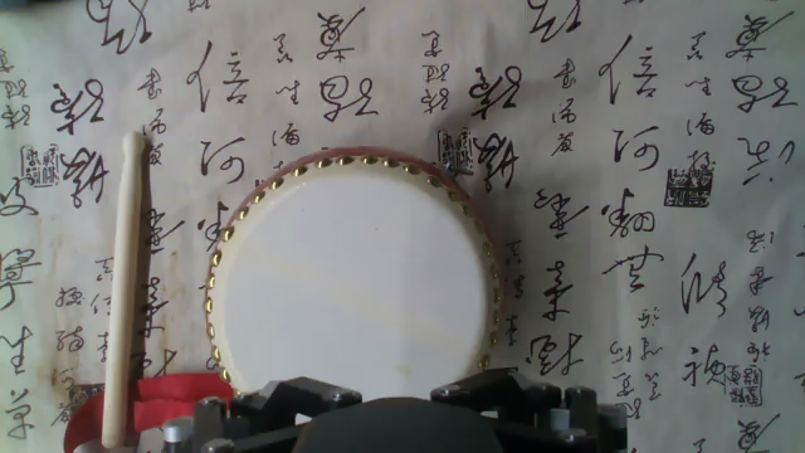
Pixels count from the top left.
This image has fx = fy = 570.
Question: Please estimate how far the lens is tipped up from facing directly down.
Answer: 3 deg

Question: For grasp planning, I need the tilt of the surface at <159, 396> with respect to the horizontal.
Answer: 28 deg

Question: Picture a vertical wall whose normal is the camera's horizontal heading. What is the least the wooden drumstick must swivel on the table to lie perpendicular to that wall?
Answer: 8 deg

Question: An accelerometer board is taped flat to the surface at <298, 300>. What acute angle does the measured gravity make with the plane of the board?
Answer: 88 deg

